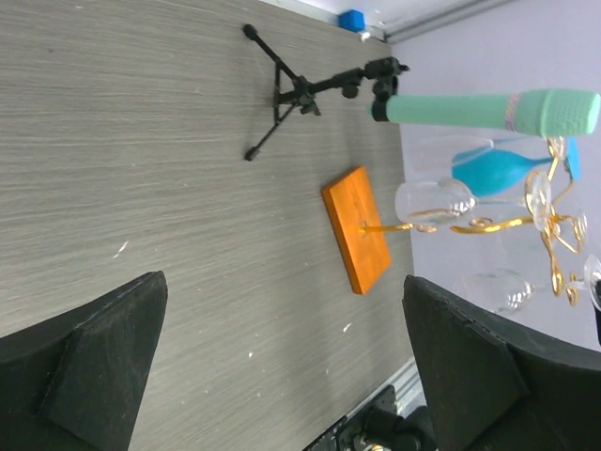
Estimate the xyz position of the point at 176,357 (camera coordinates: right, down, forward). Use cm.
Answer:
(-15.0, 15.9, 48.4)

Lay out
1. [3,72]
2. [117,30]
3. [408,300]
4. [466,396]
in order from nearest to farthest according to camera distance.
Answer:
[466,396] < [408,300] < [3,72] < [117,30]

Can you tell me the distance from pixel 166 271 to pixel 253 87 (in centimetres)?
29.3

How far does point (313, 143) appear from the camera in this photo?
27.18 inches

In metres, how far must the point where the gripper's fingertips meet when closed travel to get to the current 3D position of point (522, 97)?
0.348

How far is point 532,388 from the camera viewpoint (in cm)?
6.9

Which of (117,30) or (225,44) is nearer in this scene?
(117,30)

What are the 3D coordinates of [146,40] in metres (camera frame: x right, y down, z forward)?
(-0.180, -0.216, 0.467)

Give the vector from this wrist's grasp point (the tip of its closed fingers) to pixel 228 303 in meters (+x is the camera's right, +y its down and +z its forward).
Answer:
(-0.090, 0.086, 0.396)

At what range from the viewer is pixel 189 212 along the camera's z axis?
503 mm

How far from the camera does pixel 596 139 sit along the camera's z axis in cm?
73.6

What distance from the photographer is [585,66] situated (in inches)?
28.64

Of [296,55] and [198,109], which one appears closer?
[198,109]

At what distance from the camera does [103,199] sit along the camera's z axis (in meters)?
0.425

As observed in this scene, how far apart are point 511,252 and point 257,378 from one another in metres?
0.597

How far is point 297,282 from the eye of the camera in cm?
65.0

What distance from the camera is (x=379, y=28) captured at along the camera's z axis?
0.874 m

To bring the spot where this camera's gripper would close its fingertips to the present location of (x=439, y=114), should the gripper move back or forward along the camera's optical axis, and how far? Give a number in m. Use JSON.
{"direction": "forward", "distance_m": 0.293}

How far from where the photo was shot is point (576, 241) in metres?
0.624

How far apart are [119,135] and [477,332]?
0.441 metres

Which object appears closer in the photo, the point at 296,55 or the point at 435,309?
the point at 435,309

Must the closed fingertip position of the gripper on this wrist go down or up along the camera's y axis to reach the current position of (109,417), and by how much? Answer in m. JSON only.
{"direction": "down", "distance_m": 0.030}

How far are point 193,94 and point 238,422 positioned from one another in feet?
1.446

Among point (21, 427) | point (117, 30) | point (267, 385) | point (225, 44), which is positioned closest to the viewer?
point (21, 427)

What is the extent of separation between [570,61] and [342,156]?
0.446m

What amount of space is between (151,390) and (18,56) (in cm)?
37.1

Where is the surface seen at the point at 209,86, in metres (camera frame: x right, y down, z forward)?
(-0.120, -0.183, 0.533)
